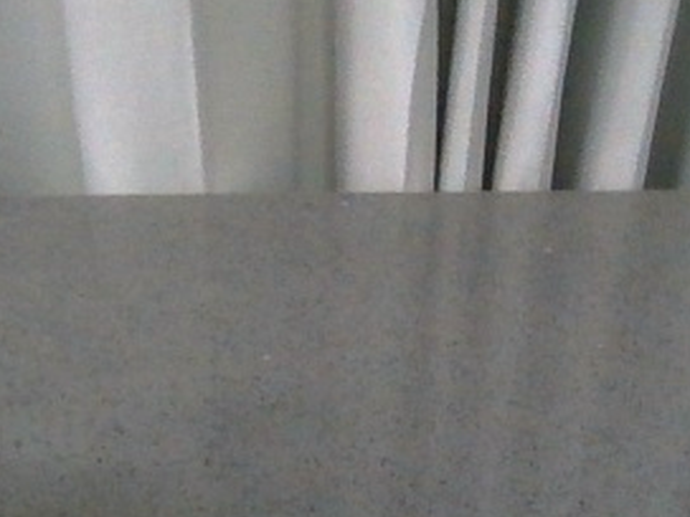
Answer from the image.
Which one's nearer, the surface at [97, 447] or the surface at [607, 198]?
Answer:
surface at [97, 447]
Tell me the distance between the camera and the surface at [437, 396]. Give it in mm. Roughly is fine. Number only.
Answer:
529
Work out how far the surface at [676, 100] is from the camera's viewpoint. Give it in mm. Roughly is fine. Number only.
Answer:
742
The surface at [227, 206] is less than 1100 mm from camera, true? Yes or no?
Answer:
yes
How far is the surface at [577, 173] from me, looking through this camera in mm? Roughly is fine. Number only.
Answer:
763
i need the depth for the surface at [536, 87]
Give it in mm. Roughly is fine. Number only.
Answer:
706
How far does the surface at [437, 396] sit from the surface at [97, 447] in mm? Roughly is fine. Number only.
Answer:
176
